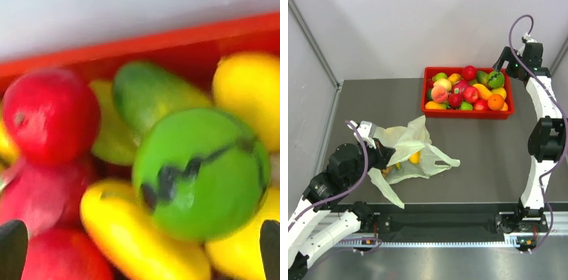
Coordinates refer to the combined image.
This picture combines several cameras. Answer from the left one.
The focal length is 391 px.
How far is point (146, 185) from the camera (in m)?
0.22
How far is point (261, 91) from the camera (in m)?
0.28
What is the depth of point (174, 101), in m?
0.28
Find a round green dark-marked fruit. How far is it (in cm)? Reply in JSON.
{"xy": [201, 172], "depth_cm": 20.4}
